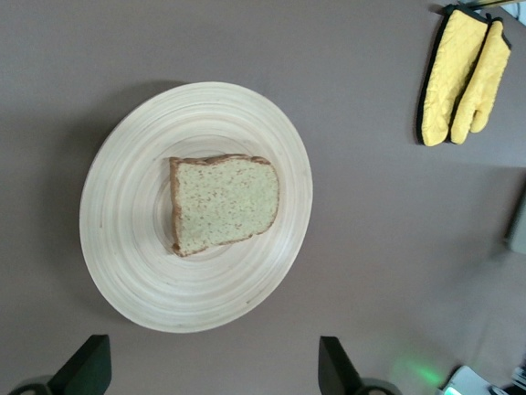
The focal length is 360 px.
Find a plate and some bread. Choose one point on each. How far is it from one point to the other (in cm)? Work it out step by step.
Plate: pixel (165, 292), depth ≈ 43.2 cm
Bread: pixel (225, 196), depth ≈ 43.1 cm
Offset across the image ≈ 13.8 cm
Depth offset = 43.2 - 43.1 = 0.1 cm
Straight-line distance = √(offset across the image² + depth offset²) = √(13.8² + 0.1²) = 13.8 cm
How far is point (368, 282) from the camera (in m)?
0.710
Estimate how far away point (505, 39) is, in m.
0.690
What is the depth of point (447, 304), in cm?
96.0
